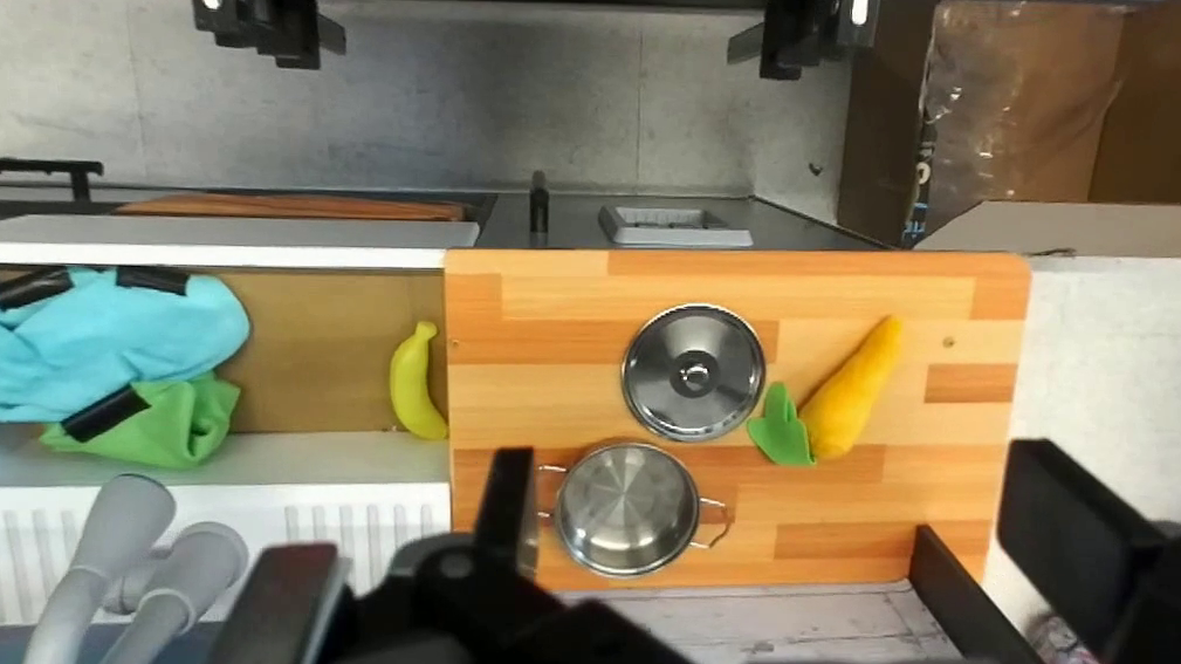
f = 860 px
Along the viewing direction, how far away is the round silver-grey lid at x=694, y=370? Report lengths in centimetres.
58.3 centimetres or so.
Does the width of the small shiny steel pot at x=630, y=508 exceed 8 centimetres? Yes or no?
yes
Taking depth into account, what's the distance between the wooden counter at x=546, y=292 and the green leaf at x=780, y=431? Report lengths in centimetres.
The distance is about 18.6 centimetres.
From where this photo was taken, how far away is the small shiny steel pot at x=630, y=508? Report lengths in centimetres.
Depth: 60.7 centimetres.
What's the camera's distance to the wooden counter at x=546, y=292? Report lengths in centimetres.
The camera is 56.2 centimetres from the wooden counter at x=546, y=292.
